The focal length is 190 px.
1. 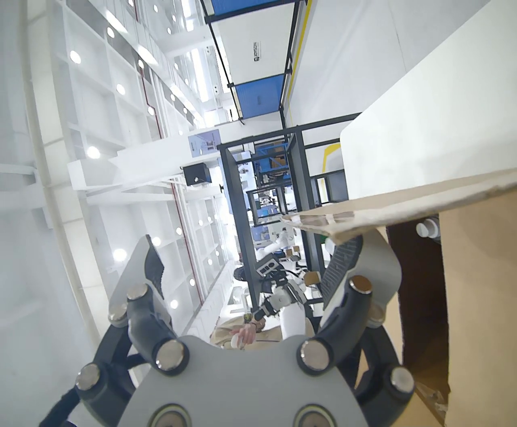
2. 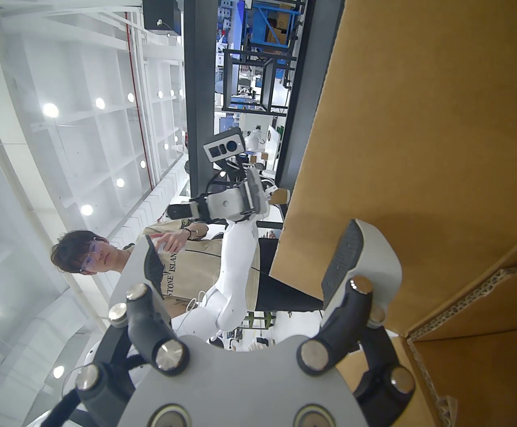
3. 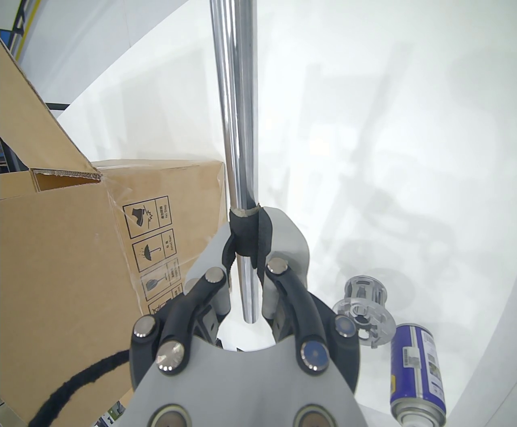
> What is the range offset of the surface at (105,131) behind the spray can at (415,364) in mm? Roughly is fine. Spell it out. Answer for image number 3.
two hundred sixty-three millimetres
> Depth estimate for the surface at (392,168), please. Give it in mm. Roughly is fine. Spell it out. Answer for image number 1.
four hundred thirty millimetres
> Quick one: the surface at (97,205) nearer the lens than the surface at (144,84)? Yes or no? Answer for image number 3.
yes
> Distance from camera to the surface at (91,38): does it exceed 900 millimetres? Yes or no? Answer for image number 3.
yes
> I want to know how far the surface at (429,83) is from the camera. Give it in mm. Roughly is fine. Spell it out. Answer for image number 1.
two hundred seventy-six millimetres
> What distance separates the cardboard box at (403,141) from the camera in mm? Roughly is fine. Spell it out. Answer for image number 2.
seventy-eight millimetres
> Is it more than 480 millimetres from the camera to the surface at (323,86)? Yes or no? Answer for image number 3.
no
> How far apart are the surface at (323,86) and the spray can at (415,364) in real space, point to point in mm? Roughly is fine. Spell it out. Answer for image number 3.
two hundred eighty-four millimetres
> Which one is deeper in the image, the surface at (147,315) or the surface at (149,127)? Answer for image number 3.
the surface at (149,127)
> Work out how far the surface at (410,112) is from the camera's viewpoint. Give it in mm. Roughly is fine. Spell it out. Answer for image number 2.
seventy-five millimetres
